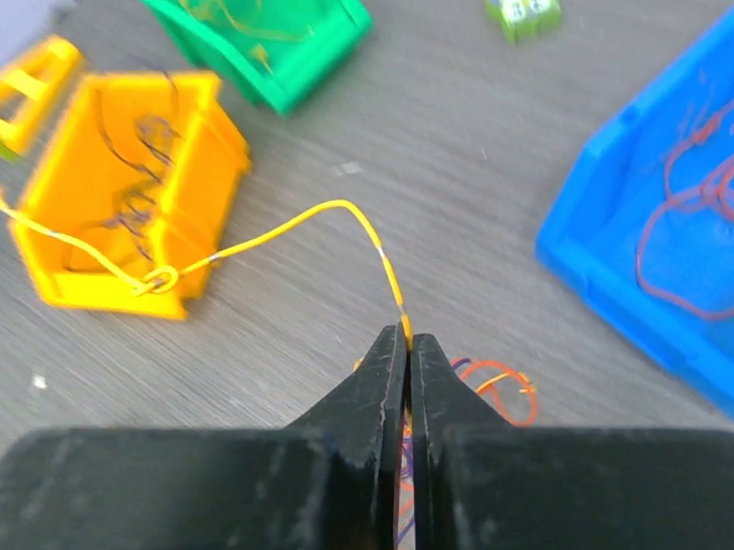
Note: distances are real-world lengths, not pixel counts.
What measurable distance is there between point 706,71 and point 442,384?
0.31m

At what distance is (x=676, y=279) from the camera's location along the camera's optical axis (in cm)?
34.3

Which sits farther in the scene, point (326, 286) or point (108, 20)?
point (108, 20)

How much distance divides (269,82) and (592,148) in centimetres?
27.7

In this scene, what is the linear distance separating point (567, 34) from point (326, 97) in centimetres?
21.9

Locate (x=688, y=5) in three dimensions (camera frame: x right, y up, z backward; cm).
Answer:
(27.7, 23.3, -43.6)

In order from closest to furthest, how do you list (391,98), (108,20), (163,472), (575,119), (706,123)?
(163,472) < (706,123) < (575,119) < (391,98) < (108,20)

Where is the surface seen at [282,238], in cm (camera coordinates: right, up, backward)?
(-6.7, 2.9, -43.9)

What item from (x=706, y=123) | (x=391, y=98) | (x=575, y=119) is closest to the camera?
(x=706, y=123)

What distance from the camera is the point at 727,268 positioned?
0.34m

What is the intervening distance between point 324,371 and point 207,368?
0.09 m

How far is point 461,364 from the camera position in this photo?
36.1cm

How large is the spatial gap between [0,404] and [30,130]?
0.27 meters

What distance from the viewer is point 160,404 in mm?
406

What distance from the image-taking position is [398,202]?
42.5 cm

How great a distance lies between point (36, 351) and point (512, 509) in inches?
19.84

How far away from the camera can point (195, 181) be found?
406 mm

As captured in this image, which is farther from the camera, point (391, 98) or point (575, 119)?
point (391, 98)

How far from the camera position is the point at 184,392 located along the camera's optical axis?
405mm

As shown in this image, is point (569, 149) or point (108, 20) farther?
point (108, 20)

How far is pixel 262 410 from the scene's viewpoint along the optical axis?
384 millimetres

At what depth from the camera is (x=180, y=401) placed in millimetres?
402

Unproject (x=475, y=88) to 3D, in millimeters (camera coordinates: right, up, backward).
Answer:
(93, 160, -454)
